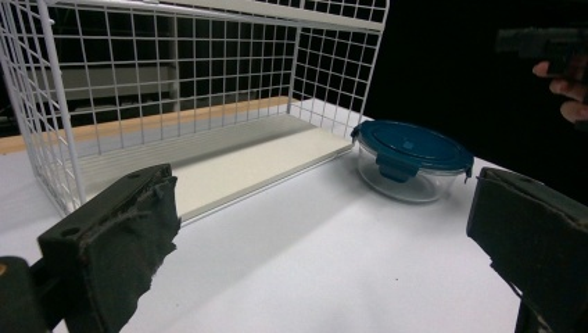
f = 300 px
In this image, the depth of the spot at (233,261) is roughly 26.2 centimeters.
From the viewpoint of this photo, the spot at (247,285) is 24.2 centimeters away.
Looking through the camera, the spot at (322,214) is about 34.2 centimeters away.
Straight-line distance, the spot at (229,224) to the spot at (388,211): 19.1 centimeters.
